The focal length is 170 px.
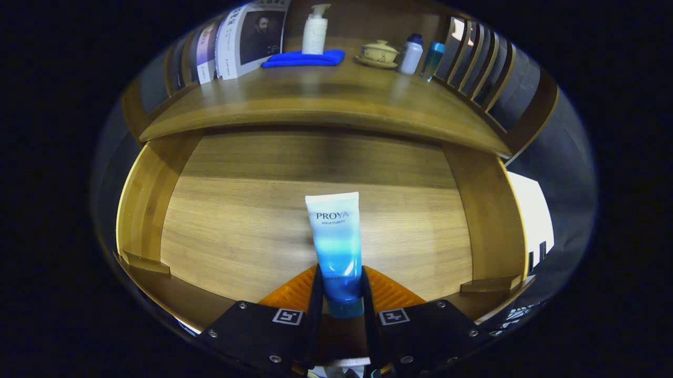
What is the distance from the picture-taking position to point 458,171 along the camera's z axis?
23.6cm

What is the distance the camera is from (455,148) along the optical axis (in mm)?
239

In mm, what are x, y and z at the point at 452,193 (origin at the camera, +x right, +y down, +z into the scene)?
(175, -4, 229)

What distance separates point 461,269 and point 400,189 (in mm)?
160

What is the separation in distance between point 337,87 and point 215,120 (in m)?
0.129

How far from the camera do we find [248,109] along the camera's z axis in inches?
4.54

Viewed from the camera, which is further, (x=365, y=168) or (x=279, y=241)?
(x=365, y=168)

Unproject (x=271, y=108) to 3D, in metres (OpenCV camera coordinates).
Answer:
(-0.057, -0.083, 0.117)

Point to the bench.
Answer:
(325, 100)

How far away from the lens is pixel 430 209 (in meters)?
0.210

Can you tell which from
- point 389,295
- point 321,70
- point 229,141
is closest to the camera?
point 389,295

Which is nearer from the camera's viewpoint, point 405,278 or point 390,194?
point 405,278

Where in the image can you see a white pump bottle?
(315,31)

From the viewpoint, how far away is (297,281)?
0.351 feet

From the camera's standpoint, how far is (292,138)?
23.1 cm

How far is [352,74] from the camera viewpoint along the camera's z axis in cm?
18.3

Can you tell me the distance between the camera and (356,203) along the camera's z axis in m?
0.118

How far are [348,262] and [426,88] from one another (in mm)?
303

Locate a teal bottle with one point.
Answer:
(432, 59)

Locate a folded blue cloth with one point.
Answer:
(304, 58)

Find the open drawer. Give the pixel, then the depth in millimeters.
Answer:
(226,236), 159 millimeters

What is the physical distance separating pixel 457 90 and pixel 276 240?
0.432m

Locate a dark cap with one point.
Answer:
(416, 39)
